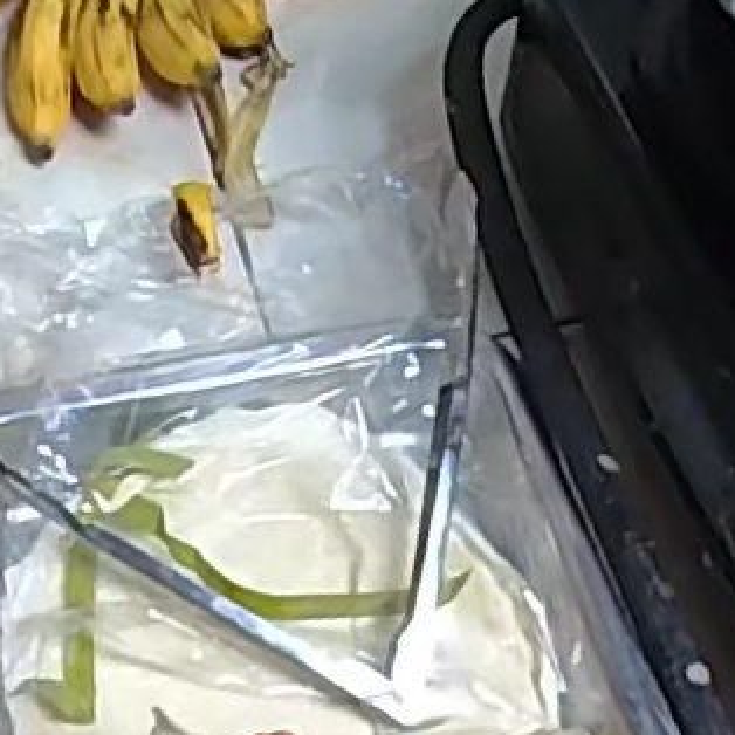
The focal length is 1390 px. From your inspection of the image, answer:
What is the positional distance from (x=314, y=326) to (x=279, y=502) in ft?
0.292

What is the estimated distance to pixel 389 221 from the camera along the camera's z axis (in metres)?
0.620

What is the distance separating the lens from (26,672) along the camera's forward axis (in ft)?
1.626

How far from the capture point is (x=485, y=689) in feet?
1.686

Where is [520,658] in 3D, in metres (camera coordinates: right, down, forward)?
(0.056, 0.107, 0.525)

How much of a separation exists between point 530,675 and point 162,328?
0.686ft

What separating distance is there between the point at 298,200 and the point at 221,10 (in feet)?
0.346

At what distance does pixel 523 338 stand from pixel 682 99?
0.359 feet

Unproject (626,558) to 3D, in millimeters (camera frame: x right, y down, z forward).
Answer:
(93, 69, 517)

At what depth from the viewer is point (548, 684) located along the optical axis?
1.710 ft

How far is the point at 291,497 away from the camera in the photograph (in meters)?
0.540

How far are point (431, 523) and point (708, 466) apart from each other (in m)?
0.110

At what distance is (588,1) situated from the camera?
1.859 ft

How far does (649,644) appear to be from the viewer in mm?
506

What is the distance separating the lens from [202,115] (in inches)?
25.86

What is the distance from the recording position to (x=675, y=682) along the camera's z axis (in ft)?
1.638

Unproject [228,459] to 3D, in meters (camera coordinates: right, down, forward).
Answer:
(-0.055, 0.036, 0.545)

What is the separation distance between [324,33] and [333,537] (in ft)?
1.062
